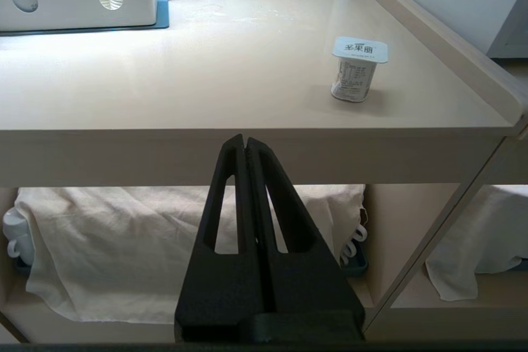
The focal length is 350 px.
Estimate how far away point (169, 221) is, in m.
0.721
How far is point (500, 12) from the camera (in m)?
0.470
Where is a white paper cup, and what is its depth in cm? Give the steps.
Position in the image: (356, 69)
Opposite edges: (346, 100), (358, 59)
Apparent size = √((358 - 346)² + (100 - 59)²) = 43 px
True size ≈ 5.3 cm
Distance = focal length · true size / apparent size = 350 · 5.3 / 43 = 43.1 cm
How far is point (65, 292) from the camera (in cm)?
75.4
